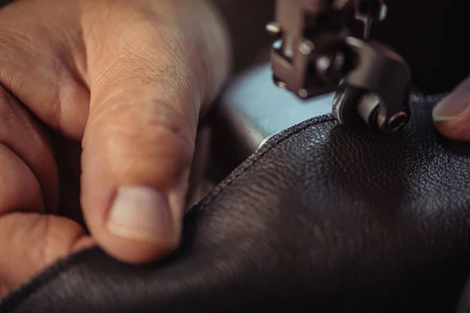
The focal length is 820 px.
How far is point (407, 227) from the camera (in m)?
0.154
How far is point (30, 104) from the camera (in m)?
0.180
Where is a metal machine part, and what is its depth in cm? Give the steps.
Position in the image: (258, 112)
Endpoints: (215, 129), (334, 93)
Span in pixels = sqrt((334 - 215)^2 + (129 - 93)^2) = 124 px
Actual span: about 3.3 cm
Distance from the camera = focal length * actual span / span in pixels = 820 * 3.3 / 124 = 21.8 cm
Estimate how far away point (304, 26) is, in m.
0.147
